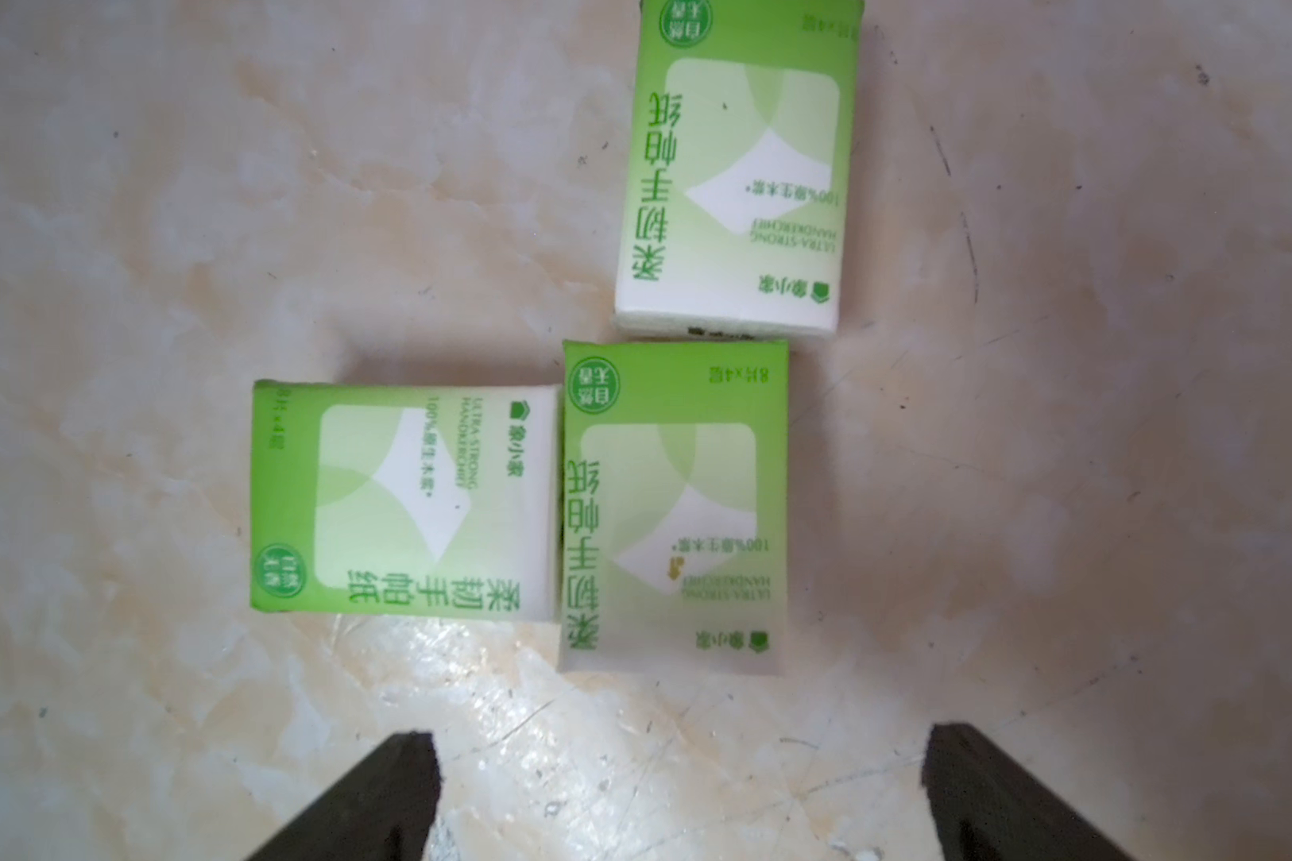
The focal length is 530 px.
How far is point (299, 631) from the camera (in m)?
0.154
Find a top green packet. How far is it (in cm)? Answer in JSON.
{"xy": [730, 249], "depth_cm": 12.4}
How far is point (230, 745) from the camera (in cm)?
15.4
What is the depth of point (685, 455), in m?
0.122
